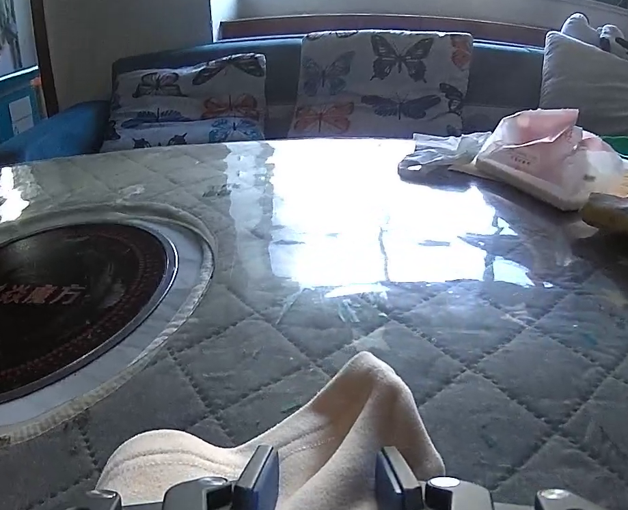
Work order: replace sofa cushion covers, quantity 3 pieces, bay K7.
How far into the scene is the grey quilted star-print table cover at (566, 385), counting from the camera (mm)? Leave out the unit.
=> 215
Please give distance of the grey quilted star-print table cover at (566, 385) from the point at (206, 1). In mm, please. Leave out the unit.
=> 2079
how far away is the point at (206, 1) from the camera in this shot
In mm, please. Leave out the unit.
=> 1876
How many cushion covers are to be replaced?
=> The work order calls for 3 pieces.
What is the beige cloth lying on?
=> The beige cloth is lying on the grey table cover.
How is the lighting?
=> Backlit, with bright glare on the table
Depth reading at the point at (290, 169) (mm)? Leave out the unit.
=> 500
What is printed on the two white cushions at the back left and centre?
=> They are printed with butterflies in dark, blue and orange tones.
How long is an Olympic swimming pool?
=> An Olympic swimming pool is 50 metres long.
